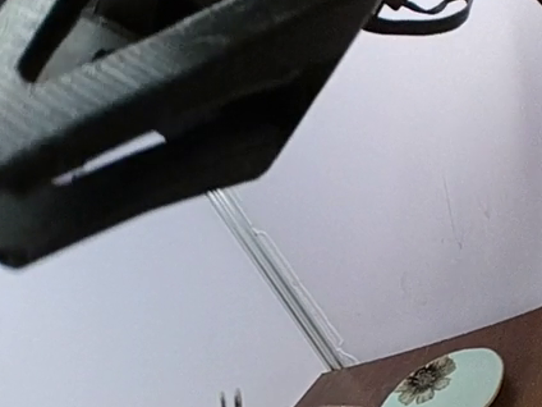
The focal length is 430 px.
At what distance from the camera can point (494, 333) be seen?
1.960 ft

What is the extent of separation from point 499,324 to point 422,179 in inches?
10.55

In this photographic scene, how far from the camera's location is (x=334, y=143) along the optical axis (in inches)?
30.02

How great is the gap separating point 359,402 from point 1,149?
0.750 metres

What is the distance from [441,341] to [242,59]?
74.4 centimetres

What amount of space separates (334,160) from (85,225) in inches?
28.53

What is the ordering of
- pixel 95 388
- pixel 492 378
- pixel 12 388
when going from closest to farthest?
pixel 492 378 → pixel 12 388 → pixel 95 388

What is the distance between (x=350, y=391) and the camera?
0.740m

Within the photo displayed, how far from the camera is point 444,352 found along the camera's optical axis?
0.654 m

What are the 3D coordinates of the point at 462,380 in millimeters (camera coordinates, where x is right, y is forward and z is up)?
(268, 519, -237)

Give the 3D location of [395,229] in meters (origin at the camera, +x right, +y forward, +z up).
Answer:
(0.224, 0.750, -0.045)

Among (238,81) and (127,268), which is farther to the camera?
(127,268)

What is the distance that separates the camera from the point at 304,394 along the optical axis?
33.72 inches

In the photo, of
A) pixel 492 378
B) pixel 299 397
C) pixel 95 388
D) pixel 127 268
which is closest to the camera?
pixel 492 378

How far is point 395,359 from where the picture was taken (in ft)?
2.457

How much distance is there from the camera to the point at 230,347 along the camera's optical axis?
0.827 meters

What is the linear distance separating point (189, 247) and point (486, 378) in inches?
24.55

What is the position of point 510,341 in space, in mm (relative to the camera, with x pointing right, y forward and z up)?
(356, 544, -193)

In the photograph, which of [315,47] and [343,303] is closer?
[315,47]

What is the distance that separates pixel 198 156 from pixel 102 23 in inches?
1.98

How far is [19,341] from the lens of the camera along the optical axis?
0.601 metres

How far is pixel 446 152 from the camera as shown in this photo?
638 millimetres
